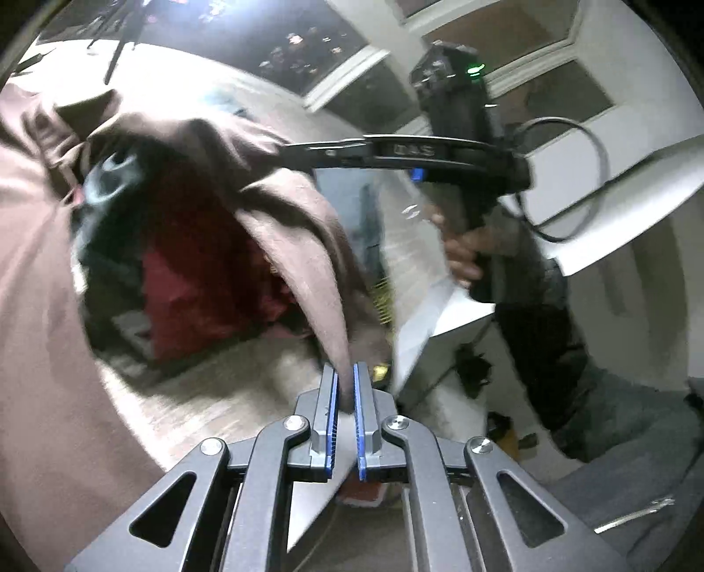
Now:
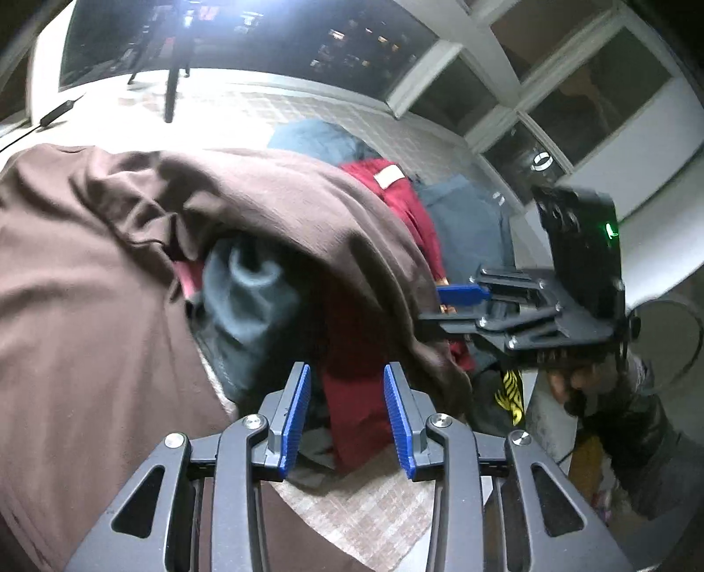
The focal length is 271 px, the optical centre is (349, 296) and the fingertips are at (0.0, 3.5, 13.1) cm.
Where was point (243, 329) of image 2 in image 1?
[99, 199]
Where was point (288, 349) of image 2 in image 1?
[128, 211]
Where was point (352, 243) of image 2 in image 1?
[195, 126]
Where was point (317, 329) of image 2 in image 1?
[154, 200]
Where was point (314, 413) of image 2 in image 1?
[134, 289]
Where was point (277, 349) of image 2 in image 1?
[118, 207]
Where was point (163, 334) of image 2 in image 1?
[50, 227]
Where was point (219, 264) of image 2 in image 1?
[101, 166]
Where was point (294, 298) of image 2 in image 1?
[138, 174]
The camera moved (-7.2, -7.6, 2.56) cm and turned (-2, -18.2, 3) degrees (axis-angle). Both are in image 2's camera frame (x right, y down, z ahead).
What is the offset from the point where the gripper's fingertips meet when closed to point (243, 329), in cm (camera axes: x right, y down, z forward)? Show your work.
Same point in image 1: (99, 199)
Lens distortion: too large to triangulate
Estimated depth ≈ 12.8 cm
Right of the camera ≈ -5.3 cm
Down from the camera ≈ 1.7 cm
Offset = (right, down, depth) - fingertips = (-5.3, 1.7, 12.8) - (0.0, 3.5, 13.1) = (-5.3, -1.8, -0.3) cm
Between the fingers? no
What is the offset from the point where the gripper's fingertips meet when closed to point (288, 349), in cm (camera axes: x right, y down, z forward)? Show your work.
Same point in image 1: (128, 211)
Lens distortion: too large to triangulate
Estimated depth ≈ 13.9 cm
Right of the camera = (x - centre x) · depth / focal length = (288 - 349) · 13.9 / 271 = -3.1 cm
Down from the camera = (y - centre y) · depth / focal length = (349 - 296) · 13.9 / 271 = 2.7 cm
Offset = (right, down, depth) - fingertips = (-3.1, 2.7, 13.9) - (0.0, 3.5, 13.1) = (-3.1, -0.8, 0.8) cm
Between the fingers? maybe
